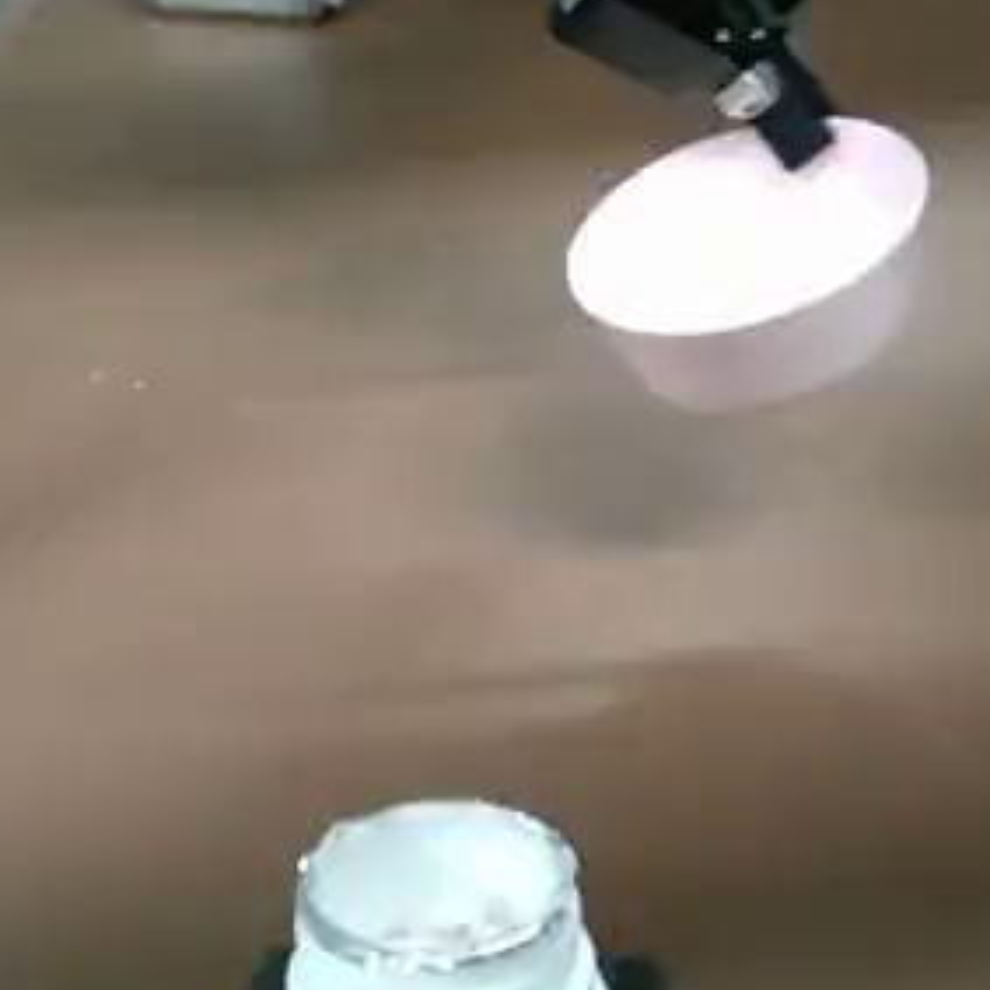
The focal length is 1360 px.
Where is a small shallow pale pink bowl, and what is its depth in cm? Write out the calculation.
Position in the image: (746, 281)
Opposite edges: (572, 285), (906, 251)
Apparent span = sqrt((906 - 572)^2 + (285 - 251)^2) = 336 px
Physical span: about 10.8 cm
Distance = focal length * physical span / apparent span = 1360 * 10.8 / 336 = 43.7 cm
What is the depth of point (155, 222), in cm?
79.7
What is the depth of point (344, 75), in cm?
92.5
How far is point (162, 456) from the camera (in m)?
0.632
